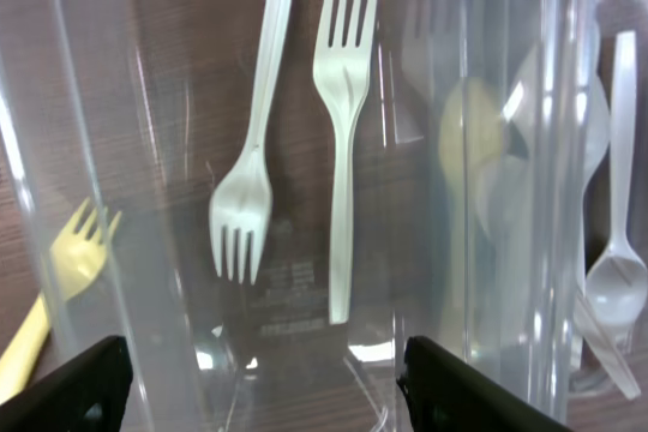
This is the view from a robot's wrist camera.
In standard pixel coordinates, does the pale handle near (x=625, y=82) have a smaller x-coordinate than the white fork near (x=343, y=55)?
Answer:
no
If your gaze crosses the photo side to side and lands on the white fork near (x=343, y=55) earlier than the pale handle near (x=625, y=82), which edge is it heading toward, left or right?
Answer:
right
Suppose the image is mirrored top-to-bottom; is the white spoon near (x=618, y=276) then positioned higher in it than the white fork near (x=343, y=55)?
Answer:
yes
